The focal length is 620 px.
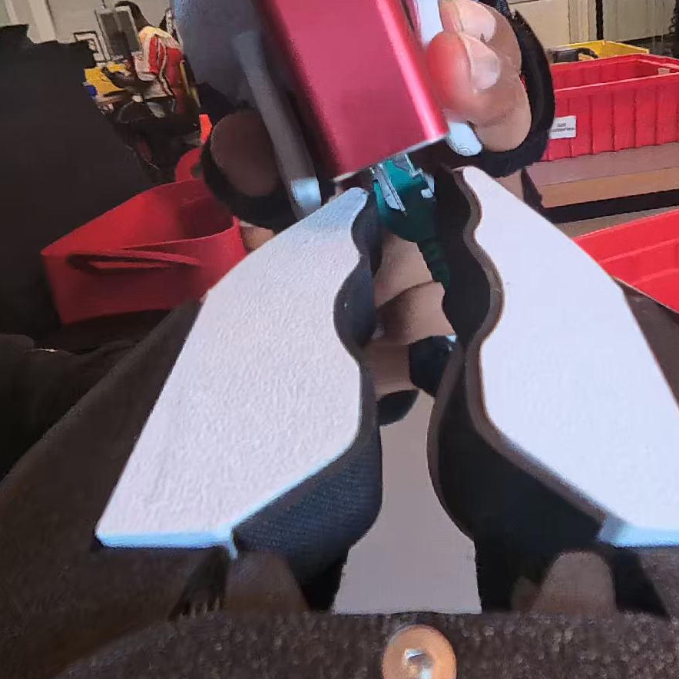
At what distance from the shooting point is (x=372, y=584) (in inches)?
14.83

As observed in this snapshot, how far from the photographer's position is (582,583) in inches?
2.39

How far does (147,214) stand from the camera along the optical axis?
3.856 ft

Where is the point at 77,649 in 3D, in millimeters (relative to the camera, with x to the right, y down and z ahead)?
(-22, 26, 63)

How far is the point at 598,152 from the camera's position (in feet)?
2.713

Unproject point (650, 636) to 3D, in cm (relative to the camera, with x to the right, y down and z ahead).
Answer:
(2.6, 2.4, 5.4)

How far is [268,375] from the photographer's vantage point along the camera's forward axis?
0.280ft

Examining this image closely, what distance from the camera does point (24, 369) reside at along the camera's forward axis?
390 millimetres

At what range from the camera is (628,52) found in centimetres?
107.1

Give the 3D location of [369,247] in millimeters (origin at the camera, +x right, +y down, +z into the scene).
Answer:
(6, -18, 114)

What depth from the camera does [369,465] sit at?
78 millimetres

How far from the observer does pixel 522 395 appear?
7.8 cm
